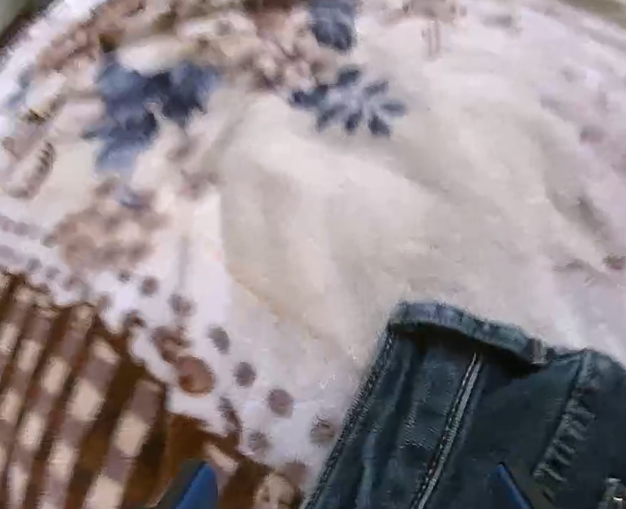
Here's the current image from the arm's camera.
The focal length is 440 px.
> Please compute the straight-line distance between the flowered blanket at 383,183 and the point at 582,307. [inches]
4.4 inches
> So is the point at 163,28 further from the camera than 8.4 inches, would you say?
Yes.
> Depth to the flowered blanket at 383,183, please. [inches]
Looks like 8.4 inches.
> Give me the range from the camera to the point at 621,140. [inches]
I'd estimate 8.3 inches.
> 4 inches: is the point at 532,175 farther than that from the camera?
Yes.
